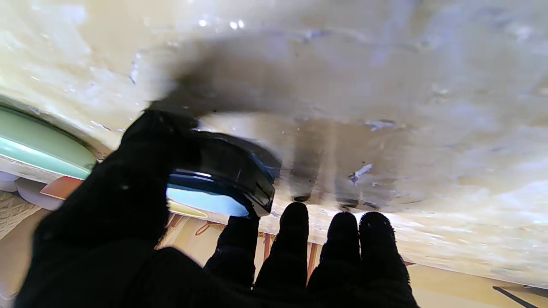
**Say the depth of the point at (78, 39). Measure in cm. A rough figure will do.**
Looks like 7 centimeters.

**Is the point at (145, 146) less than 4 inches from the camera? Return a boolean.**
True

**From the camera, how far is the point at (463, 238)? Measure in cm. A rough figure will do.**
It's 17 centimeters away.

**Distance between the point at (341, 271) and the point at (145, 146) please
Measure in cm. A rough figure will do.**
Just about 10 centimeters.

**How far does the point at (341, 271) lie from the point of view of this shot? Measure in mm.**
107 millimeters or so.

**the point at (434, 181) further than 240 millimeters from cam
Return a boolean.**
False

